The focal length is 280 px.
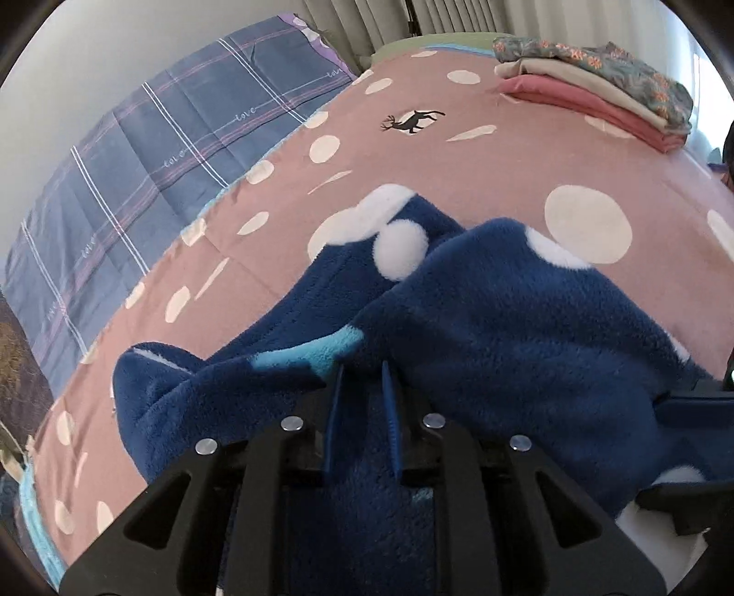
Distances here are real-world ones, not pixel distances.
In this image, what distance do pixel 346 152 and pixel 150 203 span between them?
54.8 centimetres

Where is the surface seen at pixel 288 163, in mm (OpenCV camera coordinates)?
(-160, -292, 546)

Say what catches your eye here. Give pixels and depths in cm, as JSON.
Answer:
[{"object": "dark blue fleece garment", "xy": [505, 321], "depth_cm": 9.6}, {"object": "pink dotted bedspread", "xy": [459, 151], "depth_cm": 25.2}, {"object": "blue plaid sheet", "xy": [152, 151], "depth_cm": 55.6}]

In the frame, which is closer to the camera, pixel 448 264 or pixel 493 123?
pixel 448 264

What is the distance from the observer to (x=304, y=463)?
67mm

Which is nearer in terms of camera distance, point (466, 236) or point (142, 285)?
point (466, 236)

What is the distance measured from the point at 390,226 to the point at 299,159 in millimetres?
486

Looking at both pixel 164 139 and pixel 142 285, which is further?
pixel 164 139

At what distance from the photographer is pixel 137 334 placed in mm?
402

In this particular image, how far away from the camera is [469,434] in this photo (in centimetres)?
7.4

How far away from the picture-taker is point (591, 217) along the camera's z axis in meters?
0.152

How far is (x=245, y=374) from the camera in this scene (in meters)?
0.114

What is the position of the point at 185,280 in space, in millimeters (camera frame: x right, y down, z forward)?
(-327, -33, 447)

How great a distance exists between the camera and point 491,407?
0.089m

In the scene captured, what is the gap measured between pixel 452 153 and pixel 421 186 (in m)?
0.066

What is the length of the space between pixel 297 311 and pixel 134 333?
471 millimetres

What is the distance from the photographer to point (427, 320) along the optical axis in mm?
109

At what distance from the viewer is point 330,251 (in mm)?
161
